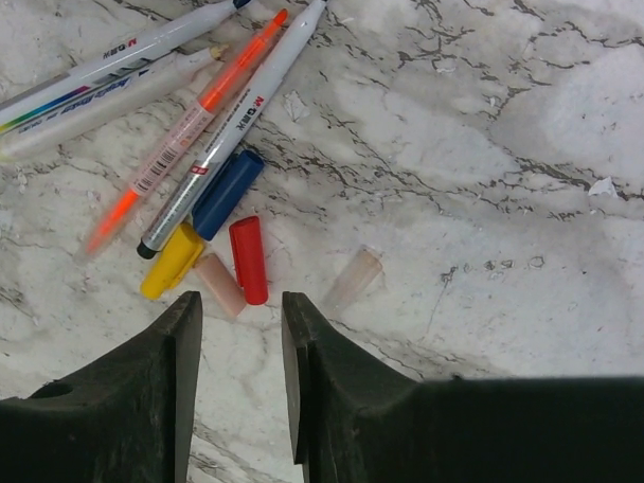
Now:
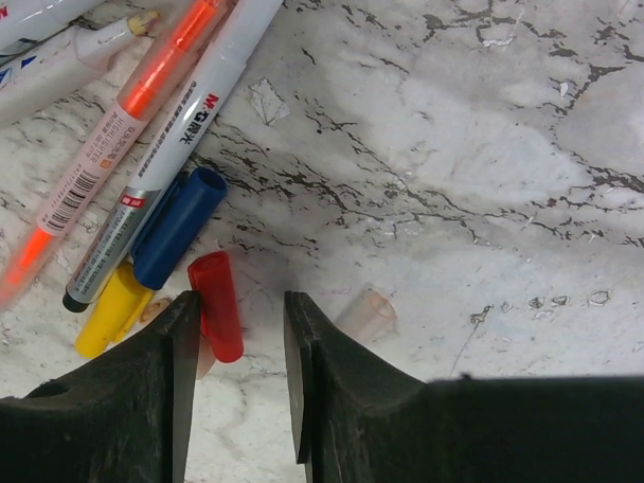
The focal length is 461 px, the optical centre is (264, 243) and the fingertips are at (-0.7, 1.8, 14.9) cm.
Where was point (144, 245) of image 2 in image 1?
[201, 207]
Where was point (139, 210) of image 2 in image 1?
[202, 177]
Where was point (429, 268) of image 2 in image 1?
[408, 233]
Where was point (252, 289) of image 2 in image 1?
[277, 248]
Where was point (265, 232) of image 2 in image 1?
[288, 201]
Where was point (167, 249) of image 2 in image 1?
[217, 211]
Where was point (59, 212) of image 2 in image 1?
[147, 177]
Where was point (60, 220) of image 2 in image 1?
[146, 184]
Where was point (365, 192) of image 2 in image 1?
[361, 172]
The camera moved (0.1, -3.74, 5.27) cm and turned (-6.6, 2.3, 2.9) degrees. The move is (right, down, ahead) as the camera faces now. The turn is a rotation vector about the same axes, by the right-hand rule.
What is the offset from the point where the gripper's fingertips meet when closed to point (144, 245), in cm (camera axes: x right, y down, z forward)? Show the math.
In image 1: (201, 207)
Lens distortion: small
Corrected for the turn = (201, 207) rotated by (6.6, -2.3, -2.9) degrees = (178, 156)
Disparity in y = 156 - 245 = -89 px
Pixels from centre = 156 - 243 = -87 px
Depth = (focal length · move down - pixels from centre · move ahead) / disparity = (461 · (-3.74) - (-87) · 5.27) / (-89) = (-1724.14 - (-458.49)) / (-89) = -1265.65 / (-89) = 14.2 cm
Right of the camera = (x - centre x) · depth / focal length = (144 - 264) · 14.2 / 461 = -3.7 cm
Down from the camera = (y - centre y) · depth / focal length = (245 - 243) · 14.2 / 461 = 0.1 cm
From the fingertips = (right, down, depth) - fingertips = (-3.7, 0.1, 14.2) - (-0.7, 1.8, 14.9) = (-3.0, -1.7, -0.7) cm
Between the fingers? maybe
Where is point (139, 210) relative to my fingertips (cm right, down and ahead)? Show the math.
In image 1: (202, 177)
Lens distortion: small
Corrected for the turn = (202, 177) rotated by (6.6, -2.3, -2.9) degrees = (177, 125)
Disparity in y = 125 - 210 = -85 px
Pixels from centre = 125 - 243 = -118 px
Depth = (focal length · move down - pixels from centre · move ahead) / disparity = (461 · (-3.74) - (-118) · 5.27) / (-85) = (-1724.14 - (-621.86)) / (-85) = -1102.28 / (-85) = 13.0 cm
Right of the camera = (x - centre x) · depth / focal length = (139 - 264) · 13.0 / 461 = -3.5 cm
Down from the camera = (y - centre y) · depth / focal length = (210 - 243) · 13.0 / 461 = -0.9 cm
From the fingertips = (right, down, depth) - fingertips = (-3.5, -0.9, 13.0) - (-0.7, 1.8, 14.9) = (-2.8, -2.7, -1.9) cm
Between the fingers? no
